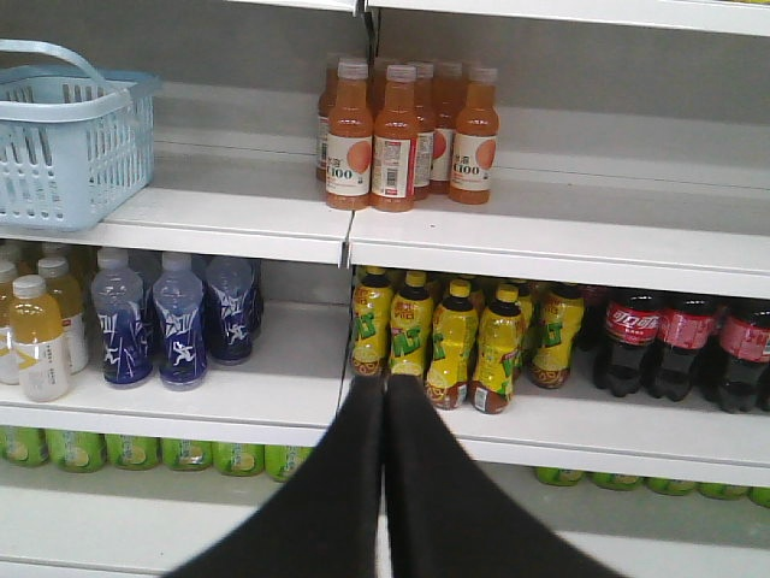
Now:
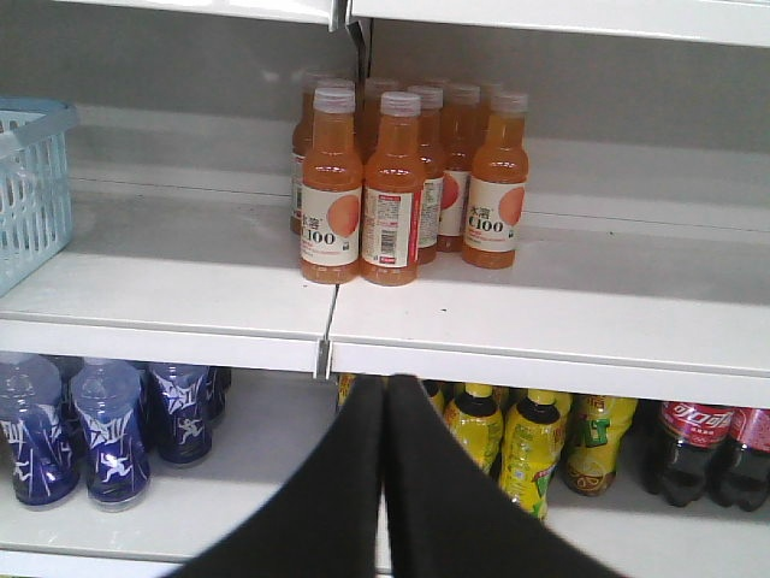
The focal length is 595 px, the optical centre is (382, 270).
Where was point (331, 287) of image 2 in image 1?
[349, 212]
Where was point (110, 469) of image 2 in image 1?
[179, 355]
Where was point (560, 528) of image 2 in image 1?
[524, 408]
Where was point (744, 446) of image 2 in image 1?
[669, 345]
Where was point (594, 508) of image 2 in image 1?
[553, 396]
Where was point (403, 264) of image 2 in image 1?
[403, 195]
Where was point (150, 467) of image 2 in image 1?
[207, 361]
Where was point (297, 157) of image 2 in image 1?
[322, 118]
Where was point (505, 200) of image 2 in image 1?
[481, 149]
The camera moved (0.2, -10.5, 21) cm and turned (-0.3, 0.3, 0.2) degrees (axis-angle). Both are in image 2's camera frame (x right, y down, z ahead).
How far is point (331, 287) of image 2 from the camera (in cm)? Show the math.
In image 1: (349, 212)
Lens distortion: small
Without the rotation = (349, 212) rotated by (0.3, -0.3, -0.2) degrees = (346, 209)
Disparity in y = 209 - 287 = -78 px
Pixels from centre = 209 - 270 = -61 px
Depth = (focal length · move down - pixels from centre · move ahead) / disparity = (595 · (-10.5) - (-61) · 21) / (-78) = (-6247.5 - (-1281)) / (-78) = -4966.5 / (-78) = 63.7 cm
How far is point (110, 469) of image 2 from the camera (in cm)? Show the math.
In image 1: (179, 355)
Lens distortion: small
Without the rotation = (179, 355) rotated by (0.3, -0.3, -0.2) degrees = (176, 353)
Disparity in y = 353 - 469 = -116 px
Pixels from centre = 353 - 270 = 83 px
Depth = (focal length · move down - pixels from centre · move ahead) / disparity = (595 · (-10.5) - 83 · 21) / (-116) = (-6247.5 - 1743) / (-116) = -7990.5 / (-116) = 68.9 cm
